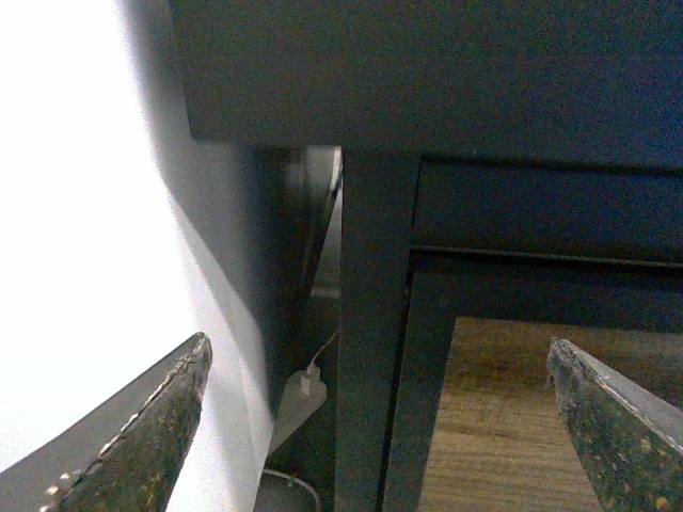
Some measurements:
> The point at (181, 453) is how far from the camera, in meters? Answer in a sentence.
Measured from the camera, the point at (181, 453) is 0.088 meters away.
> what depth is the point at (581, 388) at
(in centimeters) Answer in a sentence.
Seen from the camera, the point at (581, 388) lies at a depth of 8.8 centimeters.
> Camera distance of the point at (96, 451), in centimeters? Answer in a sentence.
Measured from the camera, the point at (96, 451) is 6.3 centimeters away.
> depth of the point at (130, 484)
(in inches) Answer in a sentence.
The distance from the camera to the point at (130, 484) is 2.8 inches.
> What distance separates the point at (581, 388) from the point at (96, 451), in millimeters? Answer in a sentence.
The Euclidean distance from the point at (581, 388) to the point at (96, 451) measures 90 millimeters.
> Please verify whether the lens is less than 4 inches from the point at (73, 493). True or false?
True.
